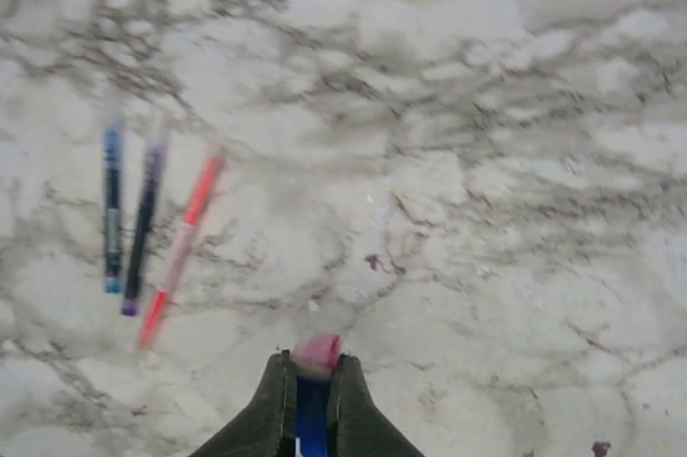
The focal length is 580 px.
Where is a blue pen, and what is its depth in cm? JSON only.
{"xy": [155, 165], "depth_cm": 38.6}
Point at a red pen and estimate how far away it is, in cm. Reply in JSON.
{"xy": [184, 238], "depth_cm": 37.6}
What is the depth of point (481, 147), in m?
0.302
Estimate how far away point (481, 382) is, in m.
0.304
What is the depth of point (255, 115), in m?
0.356
